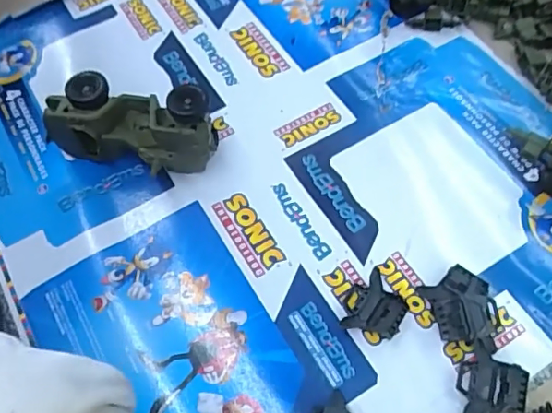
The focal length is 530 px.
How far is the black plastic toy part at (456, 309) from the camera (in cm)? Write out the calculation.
Opposite edges: (449, 269), (493, 353)
Real size ~ 8.9 cm
Size in pixels = sqrt((493 - 449)**2 + (353 - 269)**2) = 95 px
Distance = focal length * real size / size in pixels = 530 * 8.9 / 95 = 49.7 cm
